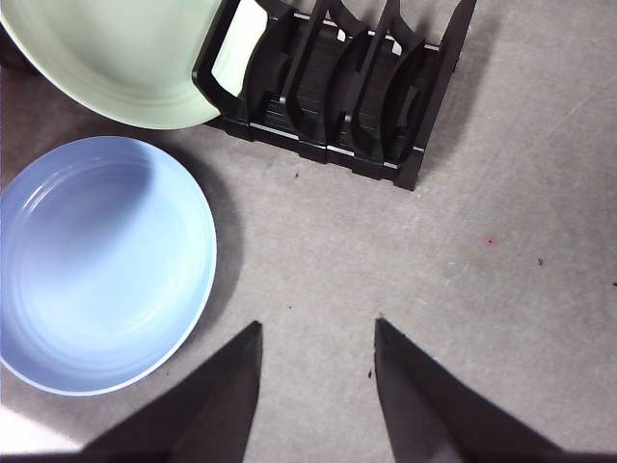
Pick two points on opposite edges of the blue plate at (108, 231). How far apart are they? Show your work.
Physical span: about 19.7 cm
Opposite edges: (107, 137), (107, 391)
Span in the image = 391 - 137 = 254 px
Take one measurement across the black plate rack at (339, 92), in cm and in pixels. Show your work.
Physical span: about 16.8 cm
Opposite edges: (212, 24), (443, 95)
Span in the image = sqrt((443 - 212)^2 + (95 - 24)^2) = 242 px
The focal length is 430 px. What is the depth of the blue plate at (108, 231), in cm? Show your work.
Distance from the camera = focal length * physical span / span in the image = 430 * 19.7 / 254 = 33.4 cm
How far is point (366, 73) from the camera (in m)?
0.285
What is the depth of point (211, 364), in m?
0.095
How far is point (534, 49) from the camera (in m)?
0.357
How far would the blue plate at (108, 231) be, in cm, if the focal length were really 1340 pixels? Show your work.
Distance from the camera = focal length * physical span / span in the image = 1340 * 19.7 / 254 = 103.9 cm
